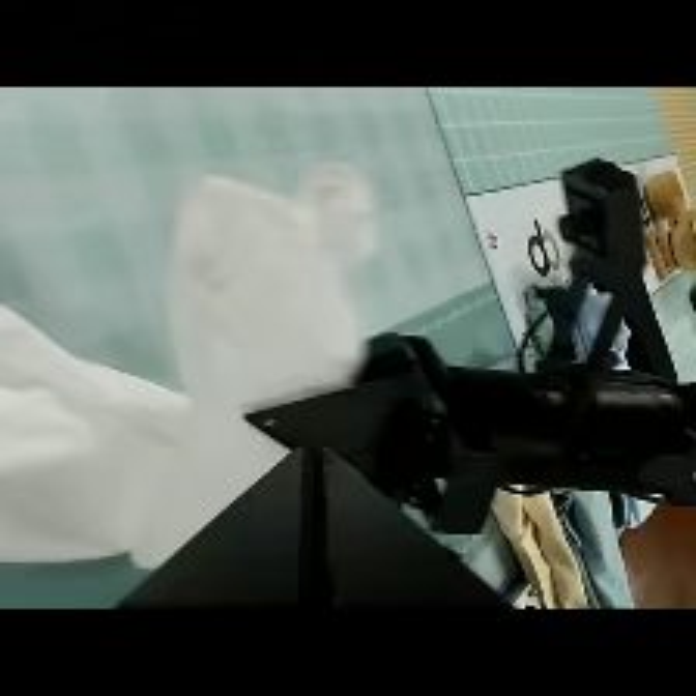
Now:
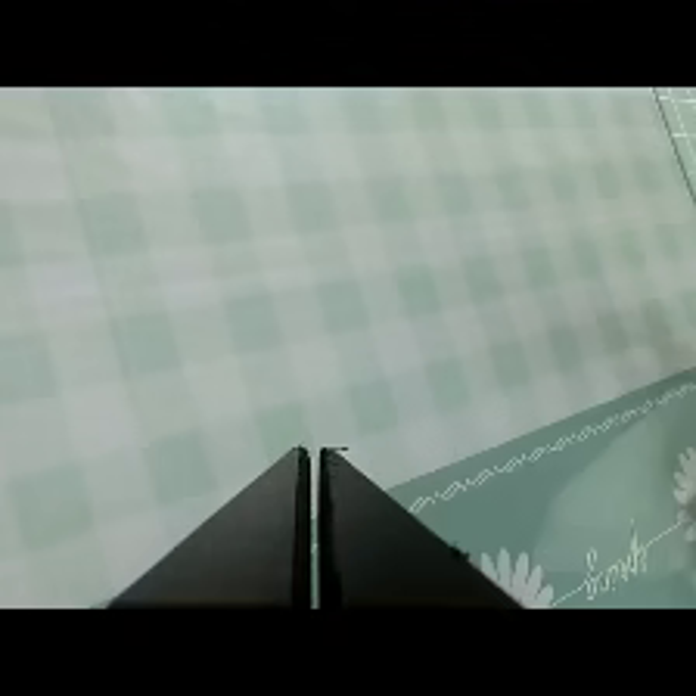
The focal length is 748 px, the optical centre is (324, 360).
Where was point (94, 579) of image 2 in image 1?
out of view
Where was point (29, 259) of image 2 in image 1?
out of view
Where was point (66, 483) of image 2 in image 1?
out of view
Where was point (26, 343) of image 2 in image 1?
out of view
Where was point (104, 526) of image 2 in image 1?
out of view
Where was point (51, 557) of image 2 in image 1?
out of view
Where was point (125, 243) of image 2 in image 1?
out of view
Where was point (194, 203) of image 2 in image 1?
out of view
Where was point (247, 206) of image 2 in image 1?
out of view
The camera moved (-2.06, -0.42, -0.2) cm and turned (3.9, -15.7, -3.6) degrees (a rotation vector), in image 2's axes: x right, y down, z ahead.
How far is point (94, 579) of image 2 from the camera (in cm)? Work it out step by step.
In image 1: out of view, so can't triangulate
Estimated depth ~ 40.8 cm
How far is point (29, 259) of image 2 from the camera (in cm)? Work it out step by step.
In image 1: out of view, so can't triangulate
Estimated depth ~ 43.3 cm
